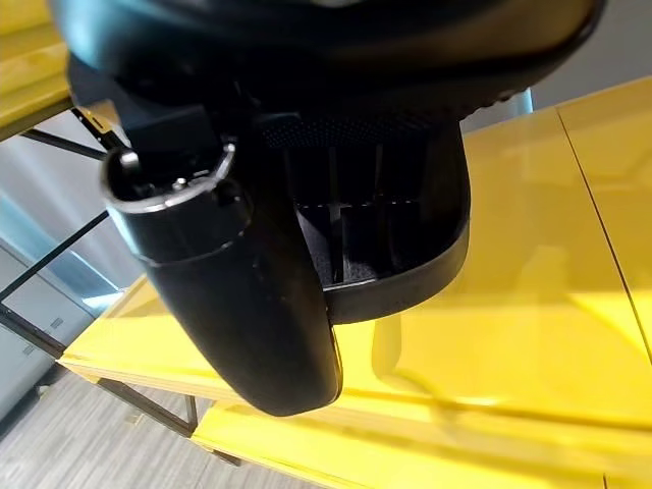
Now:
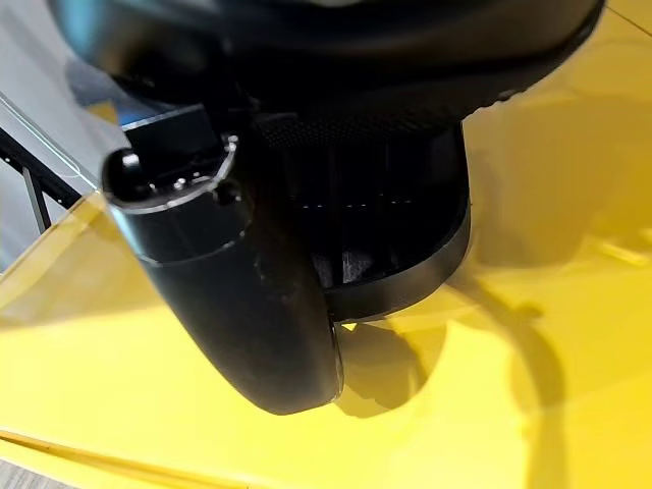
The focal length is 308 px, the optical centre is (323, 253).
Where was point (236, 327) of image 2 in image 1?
on the gripper
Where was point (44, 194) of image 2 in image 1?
hidden
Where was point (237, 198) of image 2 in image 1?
on the gripper
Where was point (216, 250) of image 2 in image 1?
on the gripper
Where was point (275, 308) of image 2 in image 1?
on the gripper
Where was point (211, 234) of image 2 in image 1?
on the gripper
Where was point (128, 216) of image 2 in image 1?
on the gripper
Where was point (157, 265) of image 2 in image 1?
on the gripper
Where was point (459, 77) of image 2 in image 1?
on the gripper
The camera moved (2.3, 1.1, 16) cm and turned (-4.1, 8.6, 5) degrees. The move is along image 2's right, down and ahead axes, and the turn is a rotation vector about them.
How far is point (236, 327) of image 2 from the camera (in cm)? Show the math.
Match in image 1: it moves with the camera, so can't triangulate
Depth ≈ 6.1 cm
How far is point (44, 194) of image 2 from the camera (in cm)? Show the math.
Match in image 1: hidden, so can't triangulate
Depth ≈ 70.5 cm
